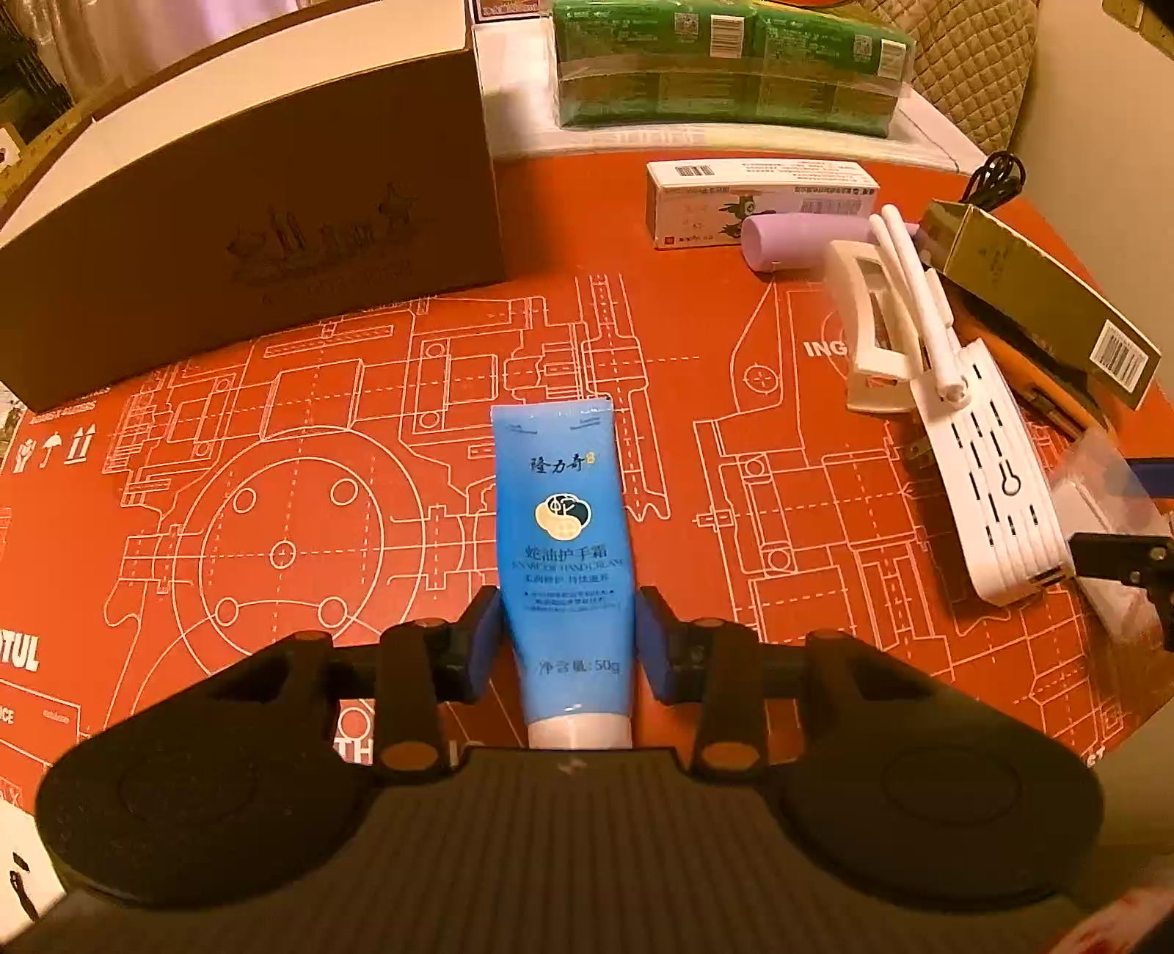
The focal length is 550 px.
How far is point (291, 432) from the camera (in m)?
0.213
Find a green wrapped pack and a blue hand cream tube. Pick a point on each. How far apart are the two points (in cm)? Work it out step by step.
Green wrapped pack: pixel (726, 66), depth ≈ 28.4 cm
Blue hand cream tube: pixel (563, 529), depth ≈ 16.3 cm
Difference across the image ≈ 30.5 cm
Depth difference = 28.4 − 16.3 = 12.1 cm
Total distance = √(difference across the image² + depth difference²) = √(30.5² + 12.1²) = 32.8 cm
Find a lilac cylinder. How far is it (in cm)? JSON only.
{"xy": [799, 239], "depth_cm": 23.1}
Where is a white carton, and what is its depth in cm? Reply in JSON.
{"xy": [756, 195], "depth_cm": 23.8}
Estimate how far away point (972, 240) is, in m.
0.168
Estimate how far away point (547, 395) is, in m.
0.216
